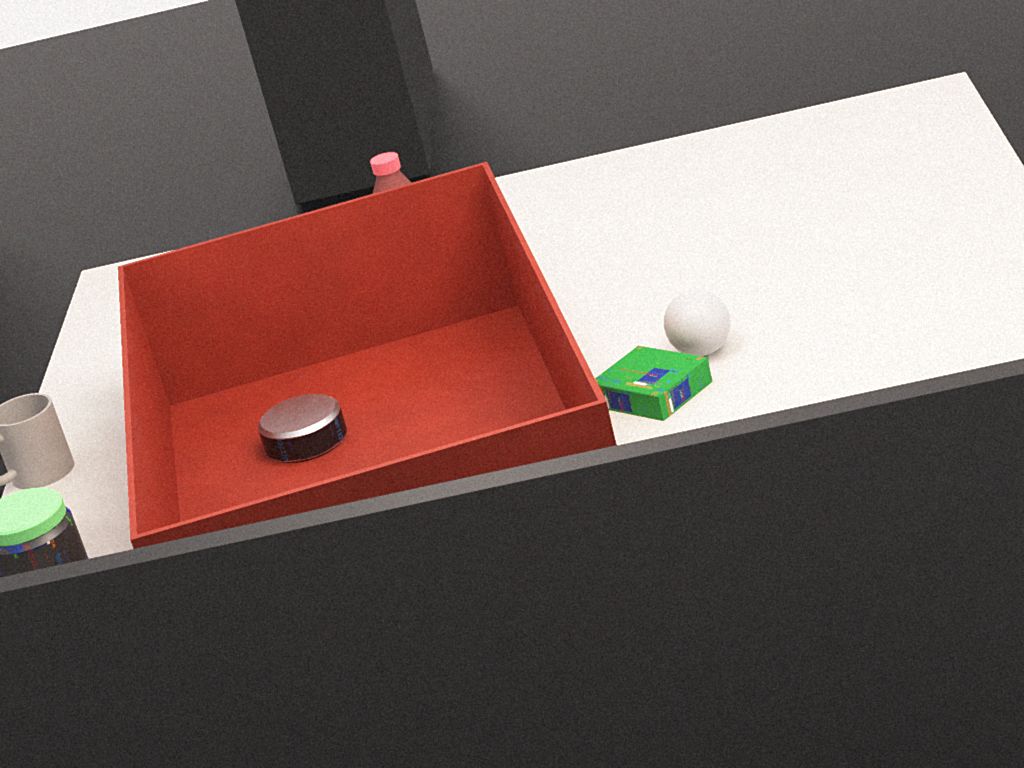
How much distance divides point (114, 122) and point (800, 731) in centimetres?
439.8

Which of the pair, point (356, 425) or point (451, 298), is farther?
point (451, 298)

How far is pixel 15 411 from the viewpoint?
236.3cm

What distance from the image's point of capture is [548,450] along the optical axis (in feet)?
6.096

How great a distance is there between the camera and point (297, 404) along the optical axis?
2282 millimetres

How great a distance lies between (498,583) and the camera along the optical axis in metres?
1.483

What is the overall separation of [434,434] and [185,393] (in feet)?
1.109

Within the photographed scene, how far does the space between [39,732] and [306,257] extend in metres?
0.942

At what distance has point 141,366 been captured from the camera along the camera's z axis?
2.252 m

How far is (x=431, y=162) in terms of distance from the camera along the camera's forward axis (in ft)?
16.163

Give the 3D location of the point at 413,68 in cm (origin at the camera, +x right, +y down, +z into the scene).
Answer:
(-21.6, -69.3, 499.3)

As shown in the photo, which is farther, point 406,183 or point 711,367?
point 406,183

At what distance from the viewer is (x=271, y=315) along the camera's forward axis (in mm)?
2409

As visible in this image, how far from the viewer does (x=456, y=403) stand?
7.486 ft

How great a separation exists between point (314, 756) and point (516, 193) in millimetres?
1305

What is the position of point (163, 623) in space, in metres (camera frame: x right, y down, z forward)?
(-0.229, 0.157, 1.490)

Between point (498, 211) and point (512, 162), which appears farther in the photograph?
point (512, 162)
